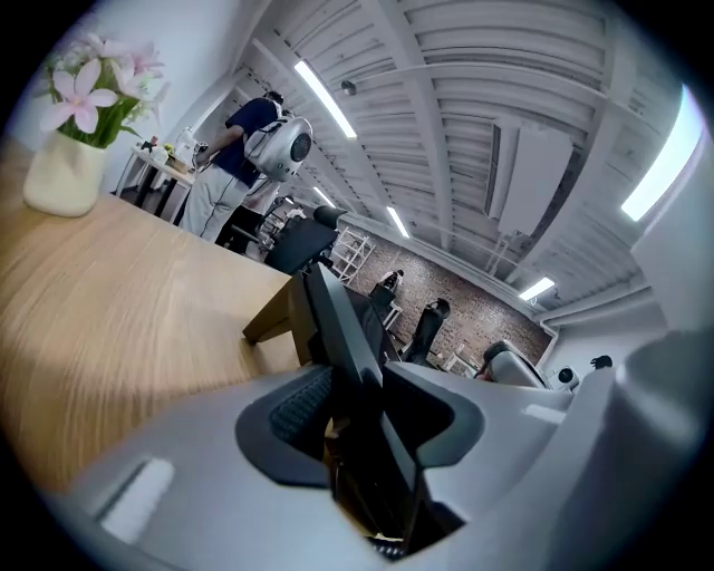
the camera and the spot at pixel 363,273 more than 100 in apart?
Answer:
yes
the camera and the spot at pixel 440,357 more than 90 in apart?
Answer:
yes
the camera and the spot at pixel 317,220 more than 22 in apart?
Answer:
yes
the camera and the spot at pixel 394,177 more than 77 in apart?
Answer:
yes
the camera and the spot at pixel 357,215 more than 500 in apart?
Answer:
no
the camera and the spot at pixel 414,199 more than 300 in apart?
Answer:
no
